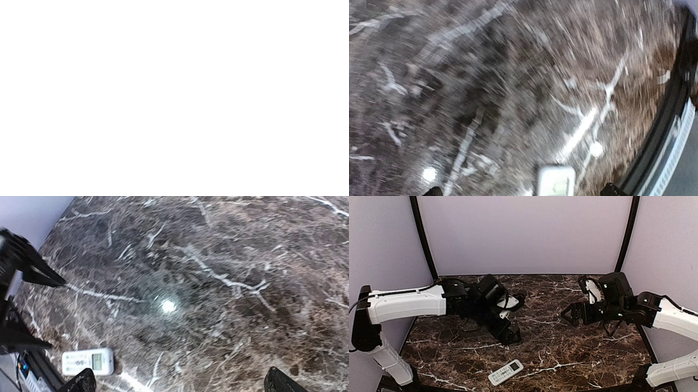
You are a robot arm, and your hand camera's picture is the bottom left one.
Q1. whats the distance to the remote control seen at <87, 362> from the gripper fingers
A1. 298 millimeters in a straight line.

